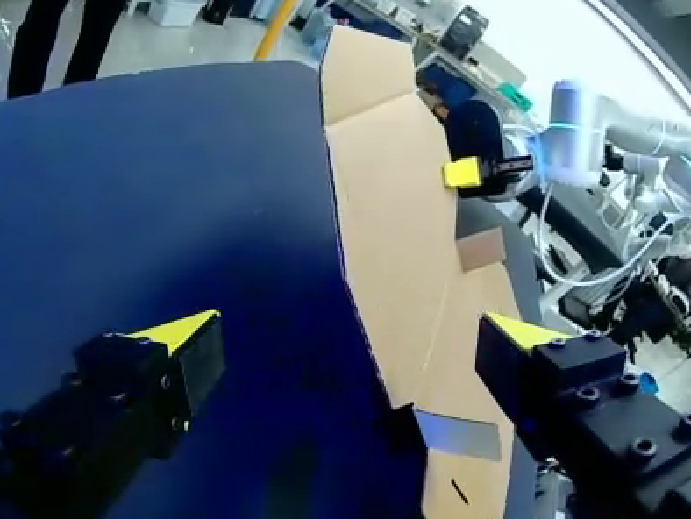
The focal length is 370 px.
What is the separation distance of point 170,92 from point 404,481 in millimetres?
510

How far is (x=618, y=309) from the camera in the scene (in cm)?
197.1

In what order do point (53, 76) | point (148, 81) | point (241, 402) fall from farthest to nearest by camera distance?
point (53, 76) → point (148, 81) → point (241, 402)

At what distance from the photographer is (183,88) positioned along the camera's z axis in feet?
1.436

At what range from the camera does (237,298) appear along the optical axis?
29.0cm

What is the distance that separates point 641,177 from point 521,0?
12.163 feet

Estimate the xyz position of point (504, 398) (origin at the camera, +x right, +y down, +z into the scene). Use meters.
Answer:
(0.041, 0.039, 0.087)

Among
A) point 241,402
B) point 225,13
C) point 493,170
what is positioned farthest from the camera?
point 225,13

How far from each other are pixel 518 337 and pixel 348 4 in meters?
4.814

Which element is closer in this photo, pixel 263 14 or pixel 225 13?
pixel 225 13

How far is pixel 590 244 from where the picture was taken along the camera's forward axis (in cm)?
127.3

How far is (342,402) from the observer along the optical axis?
27.7cm

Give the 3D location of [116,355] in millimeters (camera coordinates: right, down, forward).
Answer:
(-51, 24, 71)

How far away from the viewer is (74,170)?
0.264m

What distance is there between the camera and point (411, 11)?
383.5 centimetres

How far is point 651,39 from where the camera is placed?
8.780ft

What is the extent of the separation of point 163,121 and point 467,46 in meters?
4.197

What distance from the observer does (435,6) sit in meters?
3.767

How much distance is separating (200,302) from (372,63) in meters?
0.212

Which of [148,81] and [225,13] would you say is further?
[225,13]

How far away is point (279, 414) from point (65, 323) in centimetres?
15.8

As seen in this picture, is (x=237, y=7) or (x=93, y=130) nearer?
(x=93, y=130)

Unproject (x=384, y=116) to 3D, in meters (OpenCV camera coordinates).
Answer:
(0.026, -0.092, 0.225)
